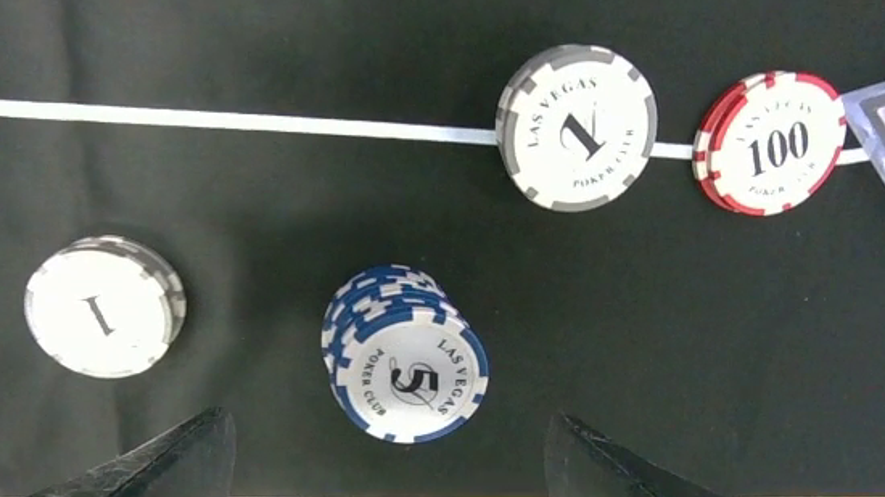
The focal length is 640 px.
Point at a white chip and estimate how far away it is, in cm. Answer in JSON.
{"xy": [100, 314], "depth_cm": 17.7}
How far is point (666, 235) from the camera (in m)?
0.197
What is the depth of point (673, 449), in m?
0.236
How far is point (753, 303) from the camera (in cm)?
21.0
